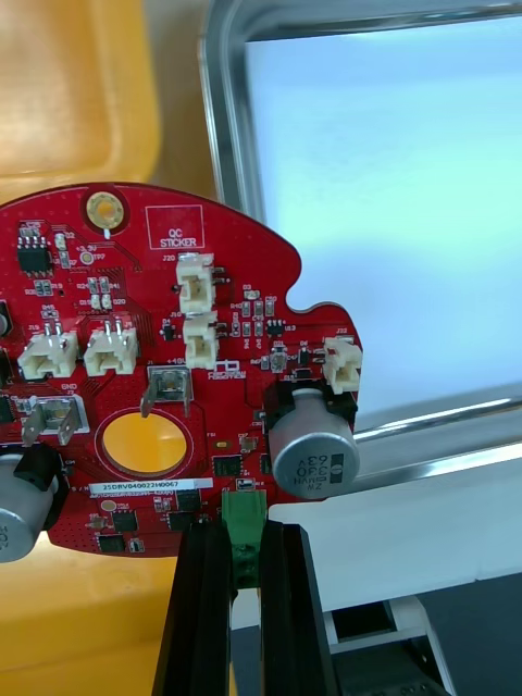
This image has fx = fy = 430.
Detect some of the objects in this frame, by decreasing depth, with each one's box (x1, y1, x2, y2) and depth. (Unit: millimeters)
yellow plastic bin: [0, 534, 175, 696]; 280 mm
metal tray: [200, 0, 522, 490]; 262 mm
white paper sheet: [247, 18, 522, 426]; 220 mm
yellow plastic bin: [0, 0, 159, 202]; 194 mm

